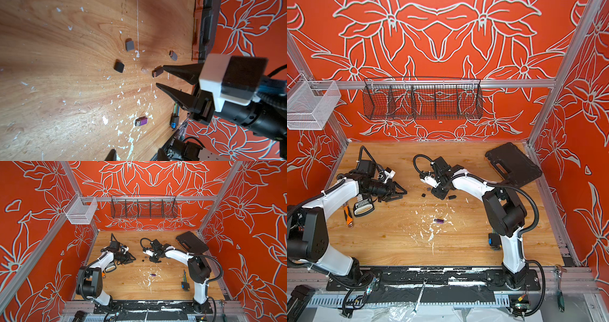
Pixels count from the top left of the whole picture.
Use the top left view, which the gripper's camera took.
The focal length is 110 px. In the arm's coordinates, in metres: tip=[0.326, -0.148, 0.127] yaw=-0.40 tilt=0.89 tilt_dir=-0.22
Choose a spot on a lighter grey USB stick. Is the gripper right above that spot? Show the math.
Lighter grey USB stick: at (173, 55)
Spot straight below the gripper: (79, 113)
Error right in the picture ~ 0.299 m
Error up in the picture ~ 0.072 m
Picture right, in the arm's axes = (cos(yaw), sin(yaw)) = (cos(-0.40), sin(-0.40)) = (0.921, -0.389)
Picture up, in the arm's axes = (-sin(yaw), cos(yaw)) = (0.389, 0.921)
Move = error right * picture right + error up * picture up = 0.299 * (0.921, -0.389) + 0.072 * (0.389, 0.921) = (0.303, -0.050) m
New position = tip + move = (0.326, -0.148) + (0.303, -0.050) = (0.629, -0.198) m
Length of the move = sqrt(0.303**2 + (-0.050)**2) = 0.307 m
Lined up (within 0.02 m)? 0.307 >= 0.02, so no
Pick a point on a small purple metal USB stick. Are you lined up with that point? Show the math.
Small purple metal USB stick: at (141, 121)
Spot straight below the gripper: (79, 113)
Error right in the picture ~ 0.142 m
Error up in the picture ~ -0.078 m
Picture right, in the arm's axes = (cos(yaw), sin(yaw)) = (cos(-0.40), sin(-0.40)) = (0.921, -0.389)
Picture up, in the arm's axes = (-sin(yaw), cos(yaw)) = (0.389, 0.921)
Move = error right * picture right + error up * picture up = 0.142 * (0.921, -0.389) + (-0.078) * (0.389, 0.921) = (0.100, -0.127) m
New position = tip + move = (0.326, -0.148) + (0.100, -0.127) = (0.426, -0.275) m
Length of the move = sqrt(0.100**2 + (-0.127)**2) = 0.162 m
Lined up (within 0.02 m)? 0.162 >= 0.02, so no
